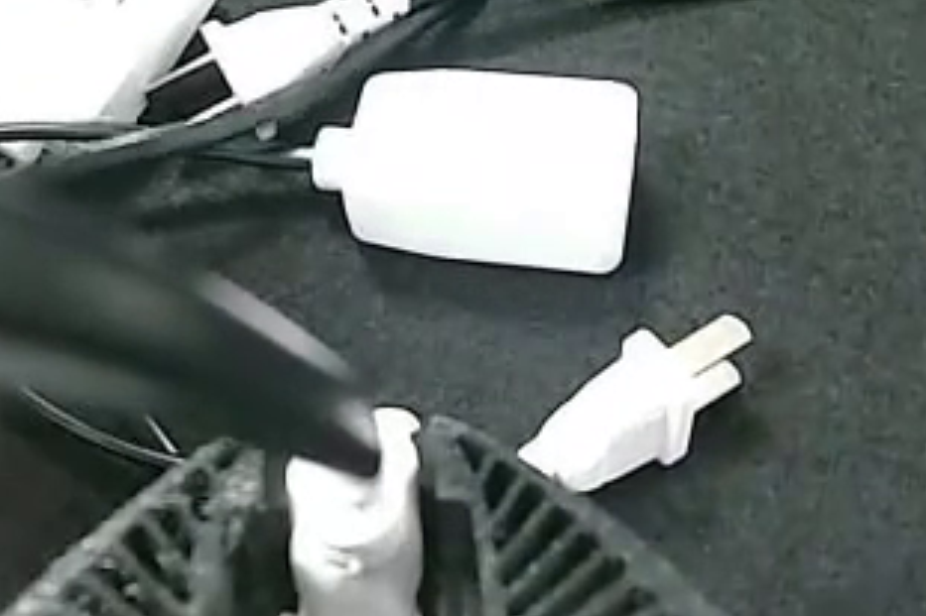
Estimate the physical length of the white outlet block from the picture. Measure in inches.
Estimated 2.2 in.

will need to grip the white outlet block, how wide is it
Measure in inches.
About 1.3 in, judging by the image.

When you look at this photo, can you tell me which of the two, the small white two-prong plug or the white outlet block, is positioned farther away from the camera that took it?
The more distant is the white outlet block.

